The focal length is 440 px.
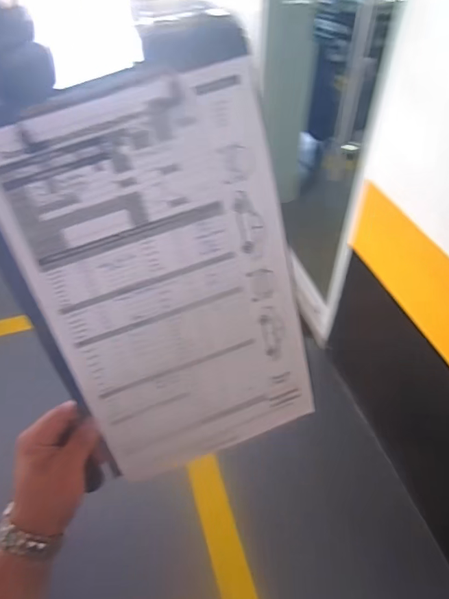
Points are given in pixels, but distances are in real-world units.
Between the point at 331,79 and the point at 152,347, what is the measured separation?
217.0cm

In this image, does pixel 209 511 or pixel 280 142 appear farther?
pixel 280 142

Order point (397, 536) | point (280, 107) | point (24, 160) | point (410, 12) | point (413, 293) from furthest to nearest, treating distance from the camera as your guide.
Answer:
1. point (280, 107)
2. point (397, 536)
3. point (413, 293)
4. point (410, 12)
5. point (24, 160)

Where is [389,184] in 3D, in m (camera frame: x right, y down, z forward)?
(0.439, -0.308, 1.218)

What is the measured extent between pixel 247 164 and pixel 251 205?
0.108ft

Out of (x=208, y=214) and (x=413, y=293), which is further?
(x=413, y=293)

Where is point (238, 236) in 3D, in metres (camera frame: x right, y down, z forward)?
(0.011, -0.052, 0.370)

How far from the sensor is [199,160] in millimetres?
342

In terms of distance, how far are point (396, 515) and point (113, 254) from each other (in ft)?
5.40

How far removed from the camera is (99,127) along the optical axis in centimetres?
31.2

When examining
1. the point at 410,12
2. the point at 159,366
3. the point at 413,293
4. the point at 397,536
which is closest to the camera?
the point at 159,366

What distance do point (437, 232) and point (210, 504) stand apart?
3.478 feet

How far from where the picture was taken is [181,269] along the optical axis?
1.211 feet

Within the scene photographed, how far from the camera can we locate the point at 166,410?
42.2 centimetres

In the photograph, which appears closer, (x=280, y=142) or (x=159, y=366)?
(x=159, y=366)

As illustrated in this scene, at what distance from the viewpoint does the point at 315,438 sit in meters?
1.90

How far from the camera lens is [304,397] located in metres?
0.46

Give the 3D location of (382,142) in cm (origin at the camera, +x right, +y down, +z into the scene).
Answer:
(42.3, -41.9, 122.0)

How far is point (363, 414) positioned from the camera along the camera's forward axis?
5.628 ft

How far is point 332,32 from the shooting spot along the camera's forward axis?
1.52 m

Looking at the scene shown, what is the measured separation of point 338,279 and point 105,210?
1475mm

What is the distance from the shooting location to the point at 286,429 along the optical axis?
77.45 inches

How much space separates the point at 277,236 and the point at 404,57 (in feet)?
3.05
